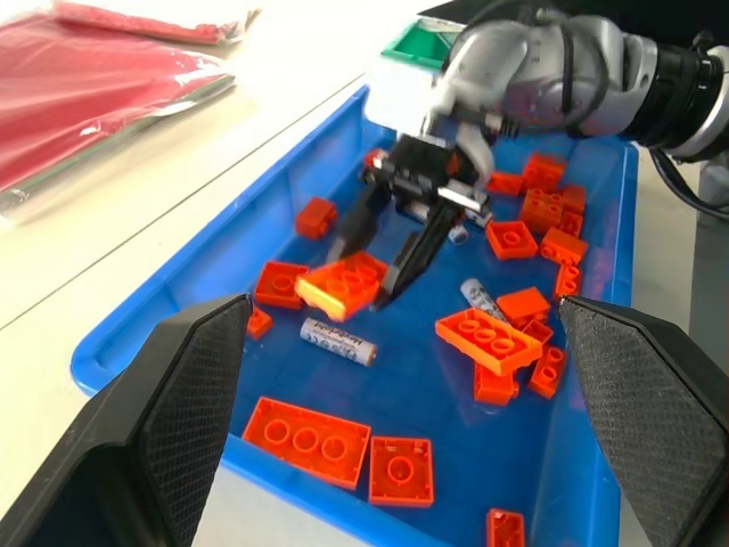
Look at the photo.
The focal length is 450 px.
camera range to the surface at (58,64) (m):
0.472
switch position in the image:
no switch in this image
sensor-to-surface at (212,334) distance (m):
0.079
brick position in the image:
(338,288)
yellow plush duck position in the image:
not visible
